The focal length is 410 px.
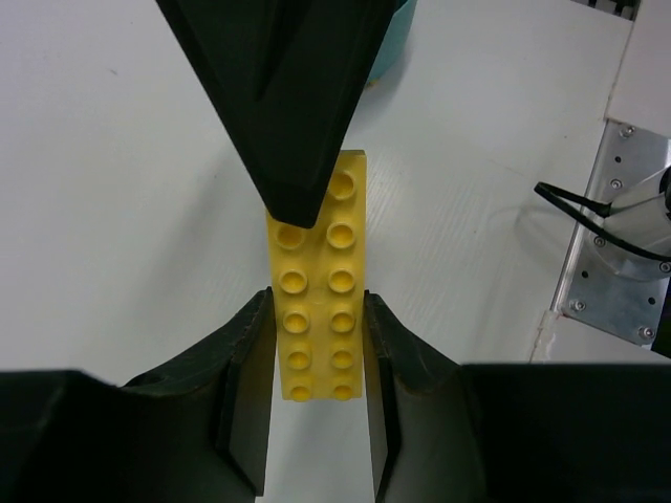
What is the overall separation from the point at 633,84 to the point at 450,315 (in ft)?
0.993

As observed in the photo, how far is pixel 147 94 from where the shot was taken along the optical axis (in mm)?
411

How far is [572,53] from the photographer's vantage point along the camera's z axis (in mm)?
424

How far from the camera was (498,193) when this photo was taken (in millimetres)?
388

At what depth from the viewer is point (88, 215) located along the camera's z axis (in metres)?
0.381

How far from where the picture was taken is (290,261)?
0.133 m

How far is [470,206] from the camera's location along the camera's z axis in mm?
384

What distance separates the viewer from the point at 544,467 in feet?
0.096

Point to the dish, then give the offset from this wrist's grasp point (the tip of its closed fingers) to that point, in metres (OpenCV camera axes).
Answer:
(393, 43), offset (0.055, -0.203, 0.212)

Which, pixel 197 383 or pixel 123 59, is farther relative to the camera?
pixel 123 59

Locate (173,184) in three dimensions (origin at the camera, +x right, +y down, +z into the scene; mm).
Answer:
(-157, -64, 389)

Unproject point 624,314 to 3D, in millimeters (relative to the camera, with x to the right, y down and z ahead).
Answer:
(248, 55, 354)

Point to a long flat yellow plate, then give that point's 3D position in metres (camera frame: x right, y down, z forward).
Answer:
[317,304], at (-0.008, 0.018, 0.140)

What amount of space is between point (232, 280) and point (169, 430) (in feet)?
1.058

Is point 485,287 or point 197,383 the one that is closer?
point 197,383

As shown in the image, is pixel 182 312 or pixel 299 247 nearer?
pixel 299 247

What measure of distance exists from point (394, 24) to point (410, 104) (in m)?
0.088

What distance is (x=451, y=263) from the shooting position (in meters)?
0.372

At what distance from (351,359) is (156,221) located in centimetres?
29.8
